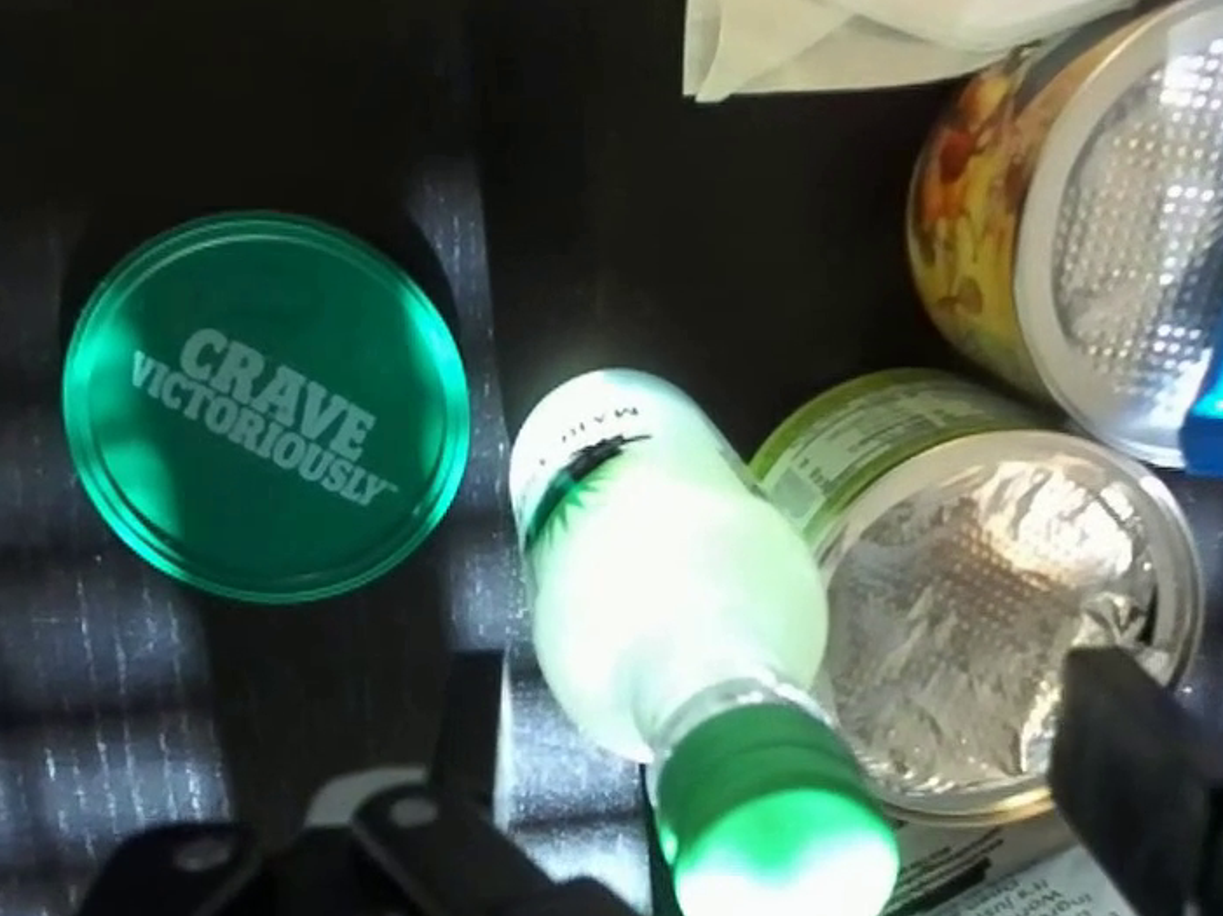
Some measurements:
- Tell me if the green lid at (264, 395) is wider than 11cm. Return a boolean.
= false
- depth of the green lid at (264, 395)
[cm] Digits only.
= 27.8
